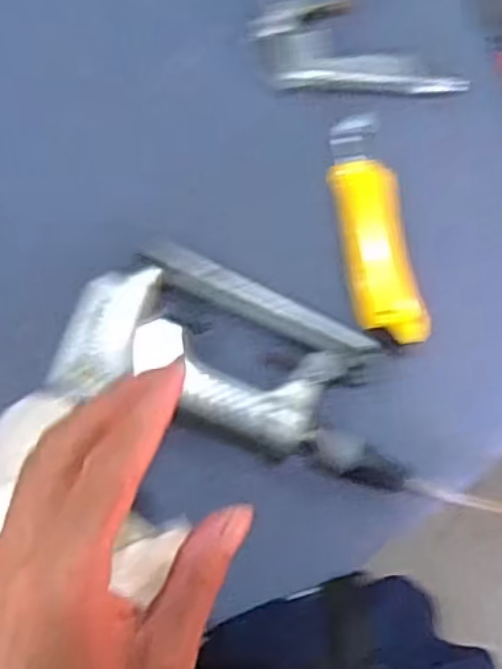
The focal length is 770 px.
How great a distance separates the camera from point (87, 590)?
0.799ft

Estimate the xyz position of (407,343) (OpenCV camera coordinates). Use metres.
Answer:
(0.113, 0.007, 0.551)

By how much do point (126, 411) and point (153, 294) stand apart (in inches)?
10.66

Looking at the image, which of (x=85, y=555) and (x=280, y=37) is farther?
(x=280, y=37)

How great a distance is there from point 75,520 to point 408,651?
0.955ft

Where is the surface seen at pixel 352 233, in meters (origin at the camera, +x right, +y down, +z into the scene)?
(0.074, -0.070, 0.563)

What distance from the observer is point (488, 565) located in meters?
1.298

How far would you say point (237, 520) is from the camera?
0.282 metres

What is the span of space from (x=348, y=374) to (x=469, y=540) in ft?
2.905

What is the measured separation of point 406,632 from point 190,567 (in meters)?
0.253

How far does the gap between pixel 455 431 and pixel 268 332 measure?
176mm

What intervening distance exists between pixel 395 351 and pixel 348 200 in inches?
4.39

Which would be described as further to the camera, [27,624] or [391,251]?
[391,251]

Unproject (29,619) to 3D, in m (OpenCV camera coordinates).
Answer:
(-0.070, 0.090, 0.237)

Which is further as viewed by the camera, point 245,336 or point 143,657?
point 245,336

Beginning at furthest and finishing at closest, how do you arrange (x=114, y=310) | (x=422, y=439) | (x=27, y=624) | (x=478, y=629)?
(x=478, y=629)
(x=422, y=439)
(x=114, y=310)
(x=27, y=624)

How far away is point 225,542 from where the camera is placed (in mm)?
278

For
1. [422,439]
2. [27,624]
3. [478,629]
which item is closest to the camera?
[27,624]

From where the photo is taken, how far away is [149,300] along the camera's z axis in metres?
0.537

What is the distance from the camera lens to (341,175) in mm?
560

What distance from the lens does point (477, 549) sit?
4.264ft

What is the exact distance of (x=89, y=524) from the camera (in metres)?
0.249

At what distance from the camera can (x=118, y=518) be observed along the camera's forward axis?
0.829 feet
